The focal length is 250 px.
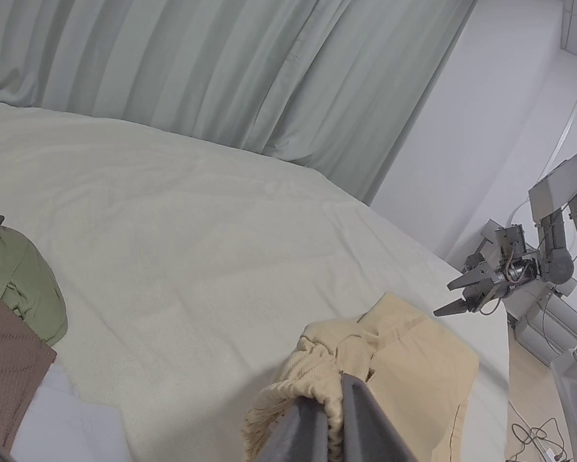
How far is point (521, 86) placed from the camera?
137.0 centimetres

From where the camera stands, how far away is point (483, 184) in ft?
5.976

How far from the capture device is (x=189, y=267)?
13.84 inches

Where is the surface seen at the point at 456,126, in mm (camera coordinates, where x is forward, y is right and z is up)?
(1759, 1402, 930)

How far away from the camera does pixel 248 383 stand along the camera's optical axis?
0.759 ft

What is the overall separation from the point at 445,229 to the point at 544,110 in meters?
1.718

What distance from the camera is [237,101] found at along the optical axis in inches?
48.02

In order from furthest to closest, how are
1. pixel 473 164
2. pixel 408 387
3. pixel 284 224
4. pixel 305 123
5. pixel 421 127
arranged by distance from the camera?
pixel 421 127 → pixel 473 164 → pixel 305 123 → pixel 284 224 → pixel 408 387

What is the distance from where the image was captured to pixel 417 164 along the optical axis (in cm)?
200.0

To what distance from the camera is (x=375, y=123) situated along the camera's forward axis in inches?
69.83

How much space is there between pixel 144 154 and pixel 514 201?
285.1 centimetres

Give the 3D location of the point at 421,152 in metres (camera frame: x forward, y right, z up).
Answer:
(1.968, 1.148, 0.719)

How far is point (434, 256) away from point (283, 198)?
73.5 cm

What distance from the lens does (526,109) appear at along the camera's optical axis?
1.499 m

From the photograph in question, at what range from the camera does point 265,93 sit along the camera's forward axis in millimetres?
1241

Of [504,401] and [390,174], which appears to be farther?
[390,174]

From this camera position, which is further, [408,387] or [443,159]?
[443,159]

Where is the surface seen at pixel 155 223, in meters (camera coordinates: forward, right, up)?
(0.409, -0.227, 0.016)

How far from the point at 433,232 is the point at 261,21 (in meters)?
1.977

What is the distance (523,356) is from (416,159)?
200.6 cm

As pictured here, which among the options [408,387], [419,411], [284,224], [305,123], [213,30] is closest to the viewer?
[419,411]

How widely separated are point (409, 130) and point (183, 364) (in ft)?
7.753

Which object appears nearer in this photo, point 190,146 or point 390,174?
point 190,146
